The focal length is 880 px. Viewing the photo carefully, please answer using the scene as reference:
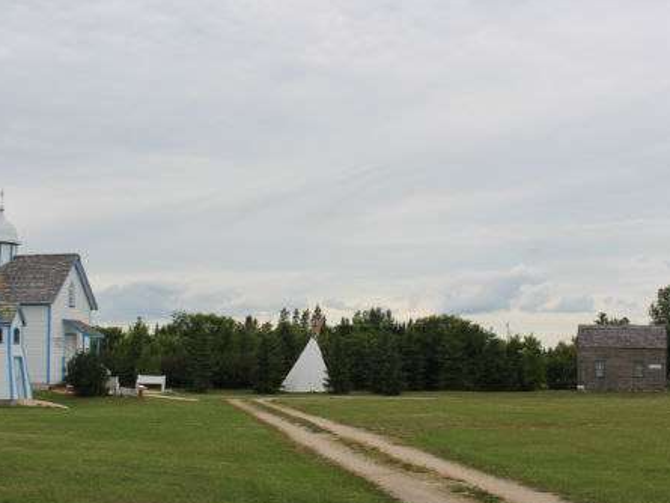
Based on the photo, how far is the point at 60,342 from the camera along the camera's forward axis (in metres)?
45.4

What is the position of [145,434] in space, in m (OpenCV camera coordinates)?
(-5.14, 4.96, 23.59)

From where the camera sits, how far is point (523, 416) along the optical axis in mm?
34949

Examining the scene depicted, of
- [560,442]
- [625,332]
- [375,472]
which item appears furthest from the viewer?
[625,332]

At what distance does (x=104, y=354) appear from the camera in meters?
56.7

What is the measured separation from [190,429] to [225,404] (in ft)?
50.4

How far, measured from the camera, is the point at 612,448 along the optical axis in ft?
73.6

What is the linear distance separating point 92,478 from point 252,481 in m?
2.72

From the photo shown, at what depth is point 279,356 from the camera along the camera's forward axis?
198 feet

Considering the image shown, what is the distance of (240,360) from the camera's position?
65.4 meters

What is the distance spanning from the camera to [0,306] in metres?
35.3

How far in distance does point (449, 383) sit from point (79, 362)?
35.7m

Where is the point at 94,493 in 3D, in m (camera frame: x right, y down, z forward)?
(-3.33, 3.34, 11.98)

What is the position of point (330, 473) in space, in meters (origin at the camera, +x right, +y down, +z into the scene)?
(-0.09, 4.33, 16.92)

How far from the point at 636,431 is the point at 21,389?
23.4 metres

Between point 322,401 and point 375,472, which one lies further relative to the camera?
point 322,401

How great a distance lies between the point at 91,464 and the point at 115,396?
2808 centimetres

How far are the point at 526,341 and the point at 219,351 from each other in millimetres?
24688

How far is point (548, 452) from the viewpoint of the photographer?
21.2 metres

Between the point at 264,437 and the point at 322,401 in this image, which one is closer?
the point at 264,437

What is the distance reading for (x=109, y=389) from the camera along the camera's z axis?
43892 millimetres

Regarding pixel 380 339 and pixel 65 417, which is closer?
pixel 65 417

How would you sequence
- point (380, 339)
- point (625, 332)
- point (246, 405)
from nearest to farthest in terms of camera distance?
point (246, 405), point (380, 339), point (625, 332)
